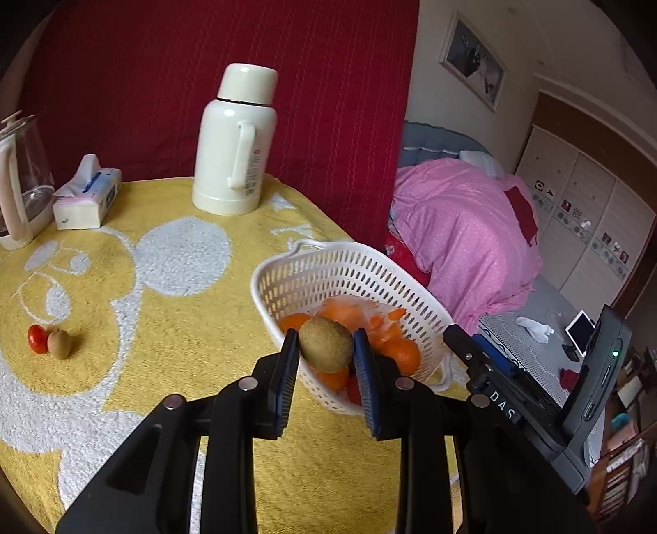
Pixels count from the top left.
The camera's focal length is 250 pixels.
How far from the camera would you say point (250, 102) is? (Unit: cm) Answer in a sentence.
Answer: In camera coordinates, point (250, 102) has a depth of 29.4 centimetres.
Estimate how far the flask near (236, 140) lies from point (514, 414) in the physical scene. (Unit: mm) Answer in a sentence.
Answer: In the real scene, point (514, 414) and the flask near (236, 140) are separated by 413 millimetres, point to point.
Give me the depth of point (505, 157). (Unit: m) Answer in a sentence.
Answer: Point (505, 157) has a depth from the camera of 2.338 metres.
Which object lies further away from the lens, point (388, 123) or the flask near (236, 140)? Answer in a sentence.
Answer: Of point (388, 123) and the flask near (236, 140), the camera is farther from point (388, 123).
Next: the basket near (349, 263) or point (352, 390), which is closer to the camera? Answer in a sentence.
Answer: Between the basket near (349, 263) and point (352, 390), the one more in the foreground is point (352, 390).
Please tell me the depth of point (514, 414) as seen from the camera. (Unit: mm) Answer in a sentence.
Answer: Looking through the camera, point (514, 414) is about 95 millimetres away.
